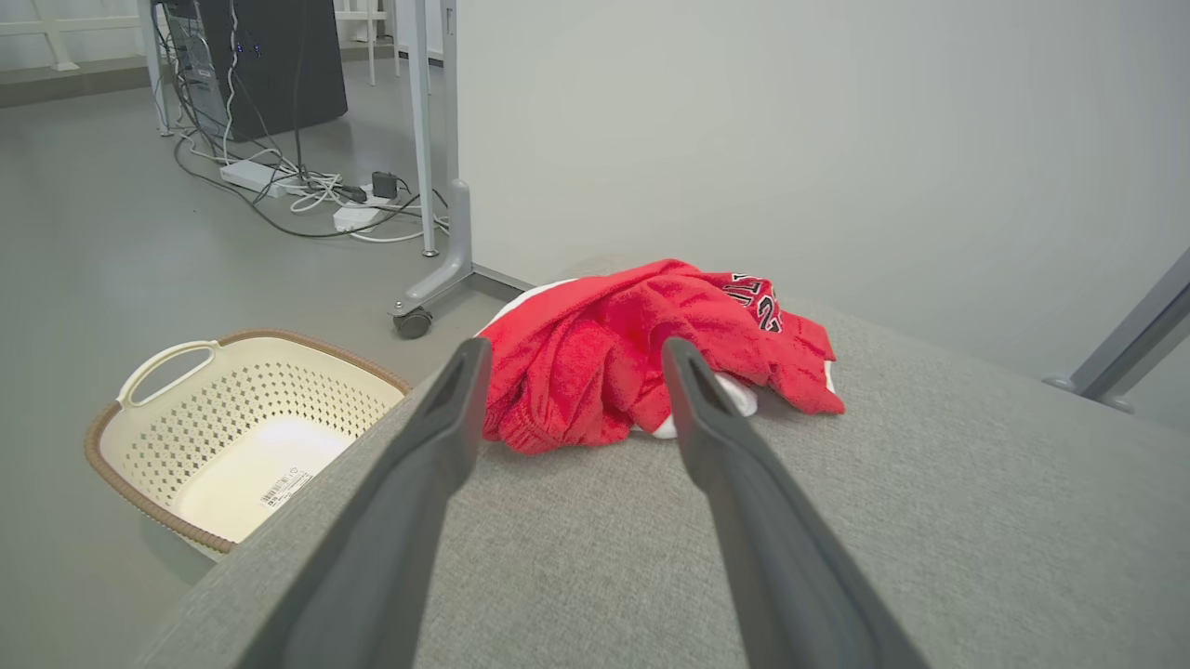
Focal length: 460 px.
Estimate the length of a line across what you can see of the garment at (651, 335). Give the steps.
Actual size ≈ 9.3 cm
Opposite edges: (642, 266), (666, 437)
Size in the image = sqrt((666 - 642)^2 + (437 - 266)^2) = 173 px
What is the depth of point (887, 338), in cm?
36.9
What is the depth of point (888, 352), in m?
0.35
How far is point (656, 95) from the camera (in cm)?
64.6
